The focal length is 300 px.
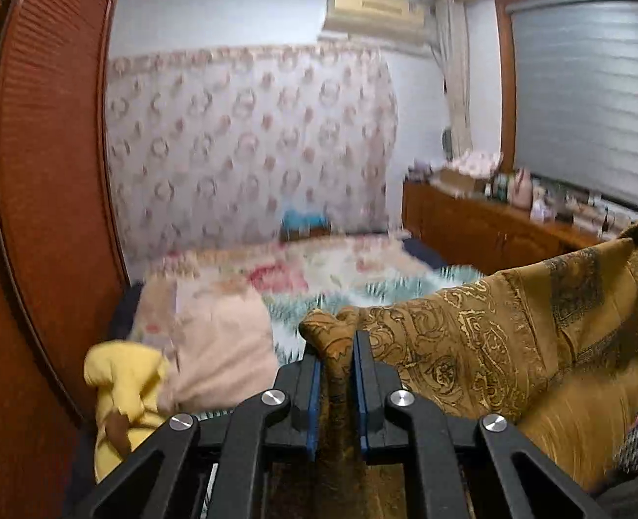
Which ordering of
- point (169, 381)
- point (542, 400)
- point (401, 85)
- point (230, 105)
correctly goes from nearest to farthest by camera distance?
point (542, 400) < point (169, 381) < point (230, 105) < point (401, 85)

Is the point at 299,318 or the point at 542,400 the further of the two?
the point at 299,318

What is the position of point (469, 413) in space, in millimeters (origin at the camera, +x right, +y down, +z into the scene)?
(79, 82, 133)

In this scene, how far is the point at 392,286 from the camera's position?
0.66 m

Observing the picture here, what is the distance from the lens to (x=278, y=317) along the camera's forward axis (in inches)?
22.14

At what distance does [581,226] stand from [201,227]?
2.54 meters

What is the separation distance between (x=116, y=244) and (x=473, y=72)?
104.40 inches

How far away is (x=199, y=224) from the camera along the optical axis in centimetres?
208.5

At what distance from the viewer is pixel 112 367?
17.86 inches

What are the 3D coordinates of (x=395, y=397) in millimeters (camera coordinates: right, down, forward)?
(20, 37, 74)

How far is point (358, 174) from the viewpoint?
2.29m

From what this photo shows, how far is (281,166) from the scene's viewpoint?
6.988 feet

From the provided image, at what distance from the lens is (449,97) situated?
2.06 m

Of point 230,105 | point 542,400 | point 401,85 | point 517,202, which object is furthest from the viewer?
point 401,85

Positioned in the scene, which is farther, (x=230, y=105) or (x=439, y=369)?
(x=230, y=105)

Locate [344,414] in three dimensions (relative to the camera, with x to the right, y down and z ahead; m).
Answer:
(0.008, 0.053, 0.095)

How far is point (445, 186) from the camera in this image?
2.02m

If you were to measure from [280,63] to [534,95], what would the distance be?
1.81 metres

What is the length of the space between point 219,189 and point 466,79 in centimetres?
210.3

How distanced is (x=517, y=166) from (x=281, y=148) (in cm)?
172.8

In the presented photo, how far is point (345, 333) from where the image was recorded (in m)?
0.11

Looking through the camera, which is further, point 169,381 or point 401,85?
point 401,85

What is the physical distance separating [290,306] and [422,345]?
0.46 m
